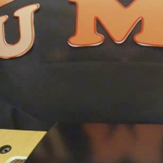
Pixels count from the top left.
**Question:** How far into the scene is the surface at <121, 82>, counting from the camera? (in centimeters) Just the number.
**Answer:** 61.9

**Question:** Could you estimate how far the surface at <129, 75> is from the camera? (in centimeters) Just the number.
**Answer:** 60.2

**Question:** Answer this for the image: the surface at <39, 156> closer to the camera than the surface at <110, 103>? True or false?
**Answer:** true

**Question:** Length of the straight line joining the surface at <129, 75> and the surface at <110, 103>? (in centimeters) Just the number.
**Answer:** 14.6

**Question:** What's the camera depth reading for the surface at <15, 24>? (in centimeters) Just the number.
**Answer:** 70.2

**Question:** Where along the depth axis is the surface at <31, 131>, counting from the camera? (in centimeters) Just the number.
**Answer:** 64.4

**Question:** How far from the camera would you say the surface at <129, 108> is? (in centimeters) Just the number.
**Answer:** 63.3

